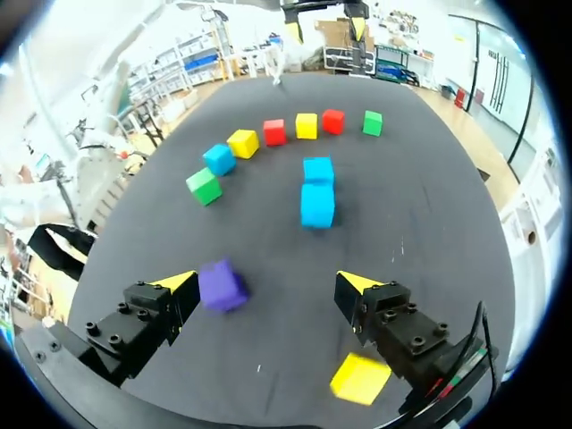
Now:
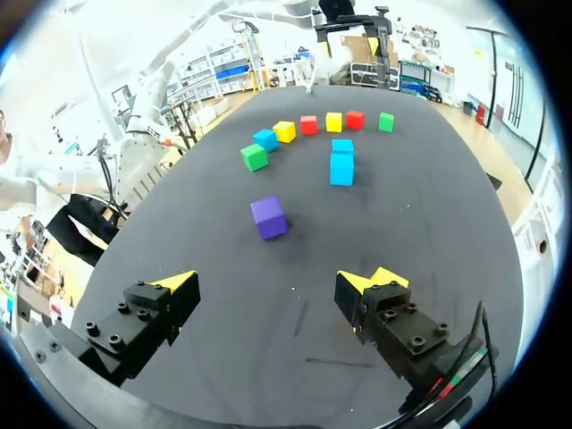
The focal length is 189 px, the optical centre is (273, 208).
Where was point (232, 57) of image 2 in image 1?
[201, 47]
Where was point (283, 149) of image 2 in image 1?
[243, 169]
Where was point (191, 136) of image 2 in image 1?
[158, 135]
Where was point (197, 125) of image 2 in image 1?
[165, 121]
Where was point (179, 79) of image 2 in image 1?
[147, 73]
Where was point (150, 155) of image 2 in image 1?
[107, 170]
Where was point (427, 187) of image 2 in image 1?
[424, 217]
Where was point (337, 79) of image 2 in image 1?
[310, 64]
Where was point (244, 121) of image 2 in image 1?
[201, 126]
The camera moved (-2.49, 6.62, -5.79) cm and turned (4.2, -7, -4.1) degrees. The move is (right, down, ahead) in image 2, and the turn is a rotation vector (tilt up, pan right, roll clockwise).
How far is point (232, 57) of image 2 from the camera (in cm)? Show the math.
Same point in image 1: (201, 47)
Lens distortion: too large to triangulate
Depth by eye: about 323.3 cm
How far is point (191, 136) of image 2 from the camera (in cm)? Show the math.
Same point in image 1: (158, 135)
Lens distortion: too large to triangulate
Depth by eye: about 144.7 cm
